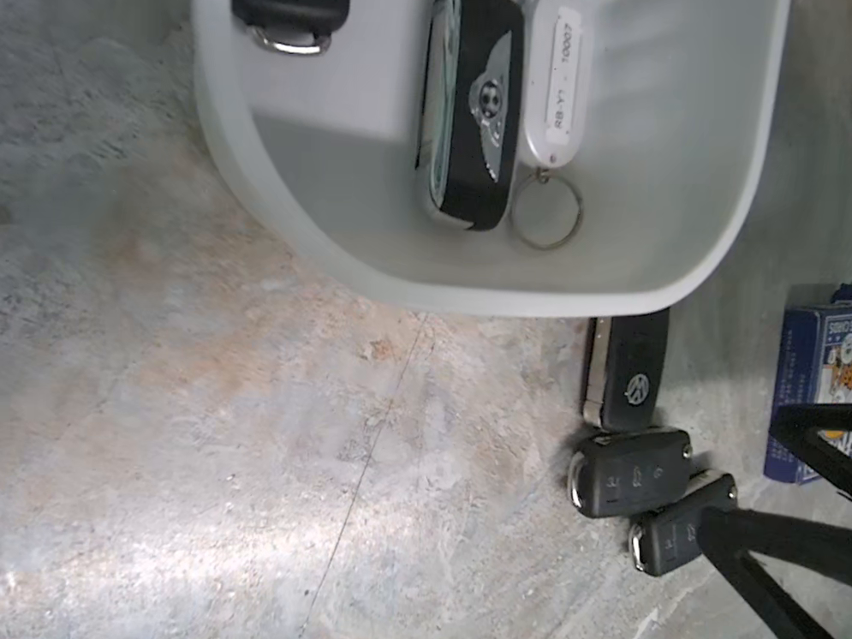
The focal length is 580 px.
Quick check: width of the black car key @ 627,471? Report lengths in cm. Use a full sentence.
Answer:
Measured across, the black car key @ 627,471 comes to 3.3 centimeters.
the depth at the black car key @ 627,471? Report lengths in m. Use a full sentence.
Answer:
Measured from the camera, the black car key @ 627,471 is 0.241 meters away.
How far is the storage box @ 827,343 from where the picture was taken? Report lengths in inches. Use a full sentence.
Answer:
From the viewpoint of this photo, the storage box @ 827,343 is 11.7 inches away.
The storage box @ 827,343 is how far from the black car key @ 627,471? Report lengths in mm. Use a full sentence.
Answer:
Between the black car key @ 627,471 and the storage box @ 827,343, the distance is 148 millimeters.
